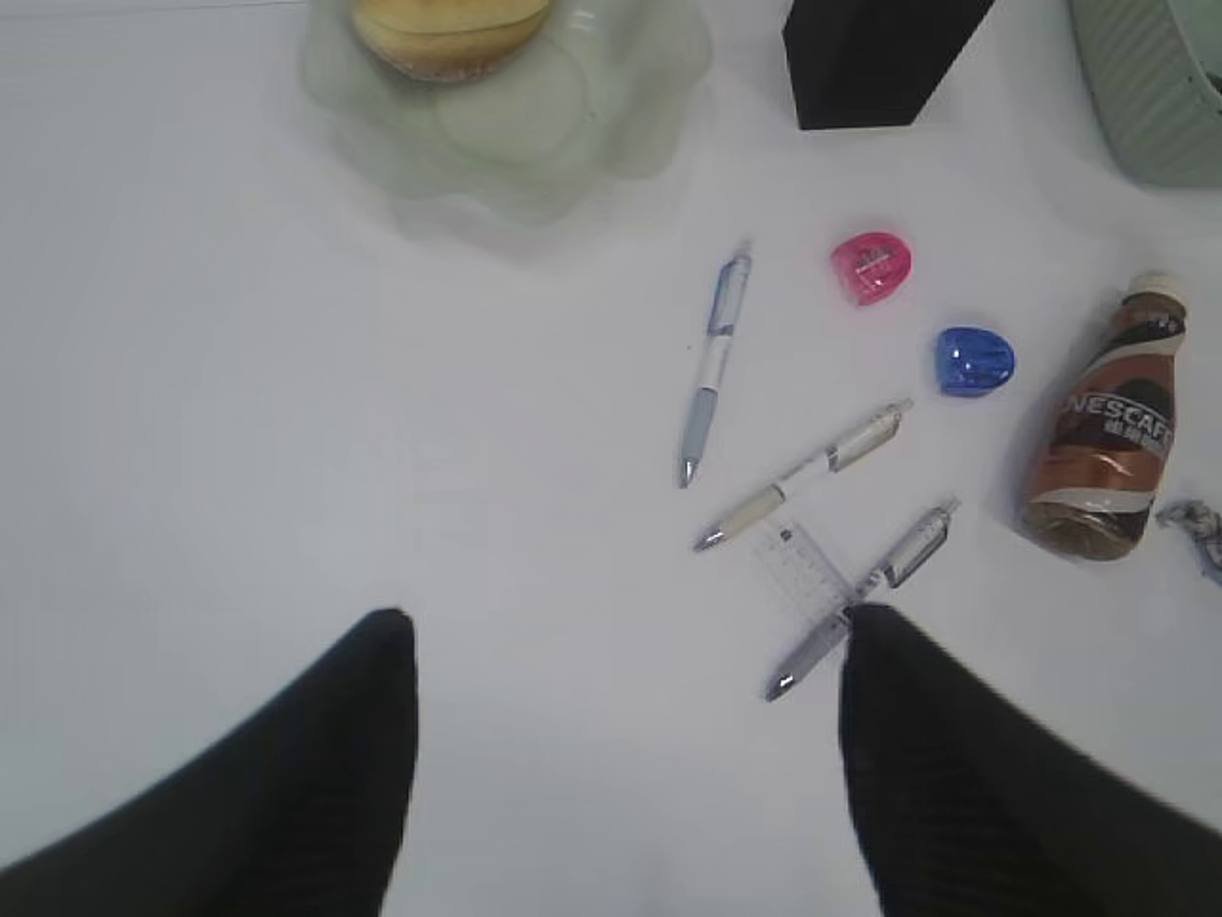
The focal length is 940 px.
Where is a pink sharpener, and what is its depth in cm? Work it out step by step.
Position in the image: (871, 262)
Edges: (841, 282), (907, 248)
Size in the image = sqrt((907 - 841)**2 + (282 - 248)**2) = 74 px
True size ~ 4.0 cm
Depth = focal length * true size / size in the image = 940 * 4.0 / 74 = 50.8 cm
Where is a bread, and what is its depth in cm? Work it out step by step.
Position in the image: (434, 39)
Edges: (363, 41), (526, 41)
Size in the image = 526 - 363 = 163 px
True size ~ 8.9 cm
Depth = focal length * true size / size in the image = 940 * 8.9 / 163 = 51.3 cm
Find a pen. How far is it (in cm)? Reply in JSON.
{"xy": [732, 281], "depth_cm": 52.3}
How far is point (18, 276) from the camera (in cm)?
49.4
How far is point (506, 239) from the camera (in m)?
0.526
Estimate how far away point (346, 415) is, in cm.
49.0
